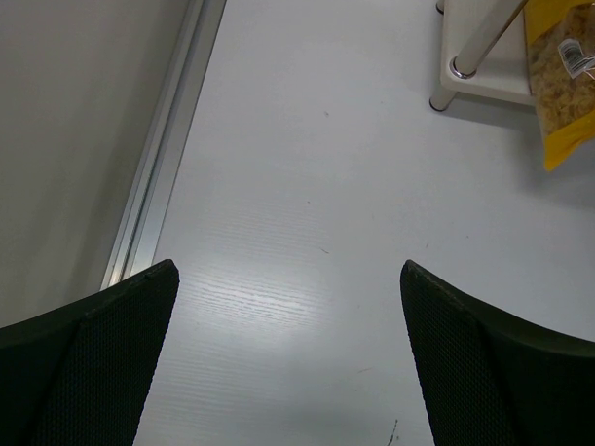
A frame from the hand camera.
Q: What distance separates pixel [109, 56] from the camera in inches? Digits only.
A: 16.5
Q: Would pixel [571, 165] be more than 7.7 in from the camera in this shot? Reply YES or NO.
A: YES
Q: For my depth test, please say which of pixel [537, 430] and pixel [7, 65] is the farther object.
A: pixel [7, 65]
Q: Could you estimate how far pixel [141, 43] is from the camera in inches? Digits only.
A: 17.6
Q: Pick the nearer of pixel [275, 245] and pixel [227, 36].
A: pixel [275, 245]
